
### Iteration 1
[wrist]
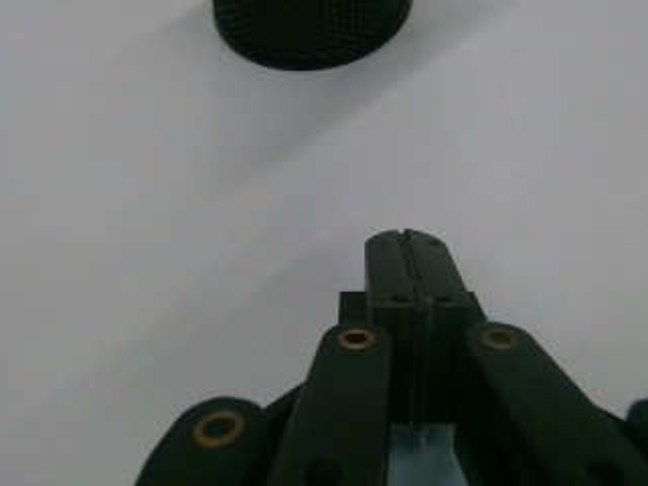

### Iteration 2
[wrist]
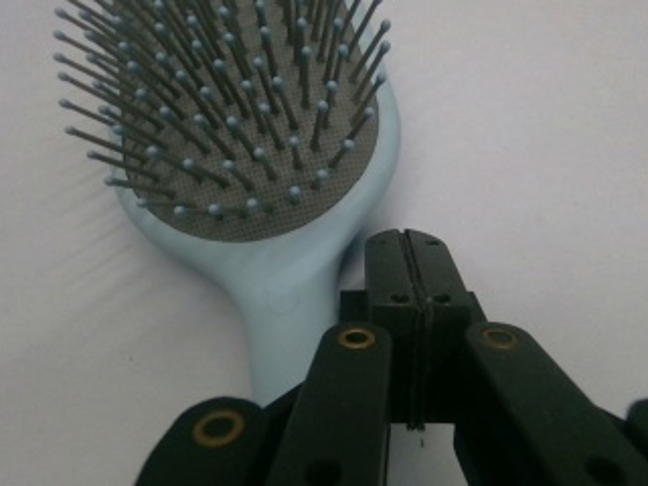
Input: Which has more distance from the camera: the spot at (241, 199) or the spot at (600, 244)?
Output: spot at (600, 244)
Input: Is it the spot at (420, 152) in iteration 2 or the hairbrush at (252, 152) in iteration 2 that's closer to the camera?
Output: hairbrush at (252, 152) in iteration 2
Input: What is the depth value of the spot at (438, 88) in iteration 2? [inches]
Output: 6.7
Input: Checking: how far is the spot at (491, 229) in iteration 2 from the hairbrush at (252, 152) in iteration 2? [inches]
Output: 3.6
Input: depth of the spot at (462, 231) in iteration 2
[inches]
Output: 6.2
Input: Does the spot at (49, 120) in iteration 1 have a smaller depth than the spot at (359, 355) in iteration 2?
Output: no
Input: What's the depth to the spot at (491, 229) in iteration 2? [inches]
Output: 6.1
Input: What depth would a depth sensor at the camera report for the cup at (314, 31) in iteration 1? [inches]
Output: 6.2
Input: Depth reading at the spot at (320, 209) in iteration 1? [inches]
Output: 5.5
